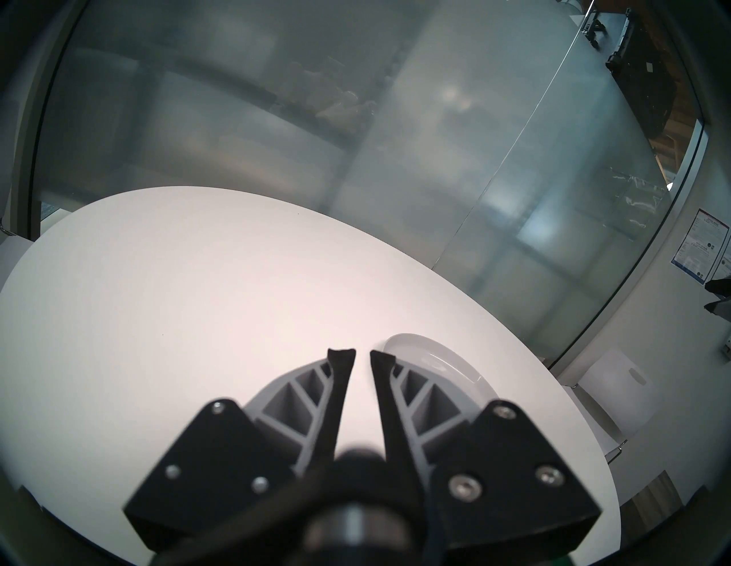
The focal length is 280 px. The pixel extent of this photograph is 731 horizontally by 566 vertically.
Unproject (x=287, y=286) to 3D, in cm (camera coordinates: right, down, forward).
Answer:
(-10.2, 0.8, 37.1)

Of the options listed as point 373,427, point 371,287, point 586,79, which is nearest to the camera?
point 373,427

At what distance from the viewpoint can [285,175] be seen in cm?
80.0

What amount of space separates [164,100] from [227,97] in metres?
0.170

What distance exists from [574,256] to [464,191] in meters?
0.771

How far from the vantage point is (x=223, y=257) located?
35.3cm

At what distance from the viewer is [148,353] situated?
0.635ft

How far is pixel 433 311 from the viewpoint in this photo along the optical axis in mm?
558

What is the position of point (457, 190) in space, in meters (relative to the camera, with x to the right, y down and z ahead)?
(0.324, -0.311, 0.935)

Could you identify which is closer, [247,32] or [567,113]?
[247,32]

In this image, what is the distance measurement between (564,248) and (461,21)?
1034mm

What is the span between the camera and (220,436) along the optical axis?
6.4 cm

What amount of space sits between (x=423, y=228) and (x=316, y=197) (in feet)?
1.291

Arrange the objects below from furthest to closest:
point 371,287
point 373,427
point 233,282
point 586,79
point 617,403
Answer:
point 617,403, point 586,79, point 371,287, point 233,282, point 373,427

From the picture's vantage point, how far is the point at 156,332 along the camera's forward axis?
21.2 cm

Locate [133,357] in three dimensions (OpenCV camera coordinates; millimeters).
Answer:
(-172, 58, 182)

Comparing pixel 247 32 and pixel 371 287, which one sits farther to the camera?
pixel 247 32

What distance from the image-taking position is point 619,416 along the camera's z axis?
1220 mm

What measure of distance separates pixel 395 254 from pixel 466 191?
391 mm

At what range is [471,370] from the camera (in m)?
0.390

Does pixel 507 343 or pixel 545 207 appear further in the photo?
pixel 545 207

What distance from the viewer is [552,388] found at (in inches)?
20.82

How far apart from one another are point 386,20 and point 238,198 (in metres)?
0.618
